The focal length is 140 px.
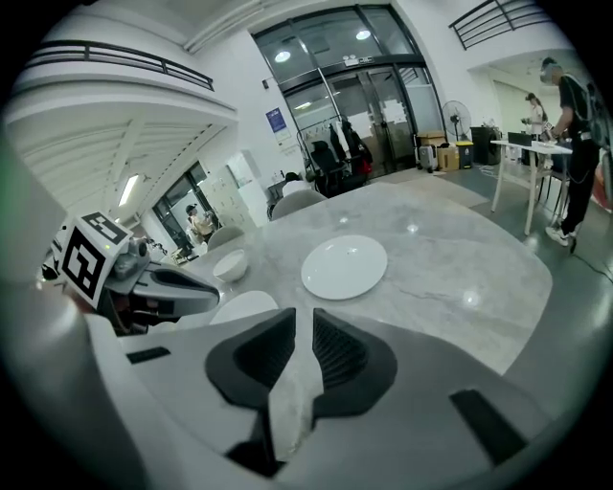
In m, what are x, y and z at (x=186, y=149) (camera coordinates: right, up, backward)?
(-3.014, 2.245, -2.661)

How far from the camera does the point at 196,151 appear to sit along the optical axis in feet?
8.97

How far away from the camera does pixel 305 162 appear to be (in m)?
2.79

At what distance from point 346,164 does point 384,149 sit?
3.804 feet

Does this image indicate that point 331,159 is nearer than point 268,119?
Yes

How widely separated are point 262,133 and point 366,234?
3269mm

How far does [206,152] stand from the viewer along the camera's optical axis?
274.8 cm

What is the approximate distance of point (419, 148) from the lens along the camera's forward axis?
2245 millimetres

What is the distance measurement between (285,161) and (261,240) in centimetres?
282.6

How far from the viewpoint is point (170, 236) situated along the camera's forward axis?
380.6cm

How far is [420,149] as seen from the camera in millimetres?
2186

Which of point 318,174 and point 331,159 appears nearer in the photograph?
point 331,159

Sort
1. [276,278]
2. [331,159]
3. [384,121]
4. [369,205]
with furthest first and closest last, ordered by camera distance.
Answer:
[384,121] > [331,159] > [369,205] > [276,278]

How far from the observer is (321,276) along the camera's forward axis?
0.25 meters

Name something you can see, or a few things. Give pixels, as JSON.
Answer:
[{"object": "high desk", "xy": [521, 146]}]

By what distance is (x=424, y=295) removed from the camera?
0.15 meters

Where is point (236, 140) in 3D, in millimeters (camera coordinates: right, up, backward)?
(-1519, 2148, -2604)

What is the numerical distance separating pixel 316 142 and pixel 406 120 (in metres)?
2.34
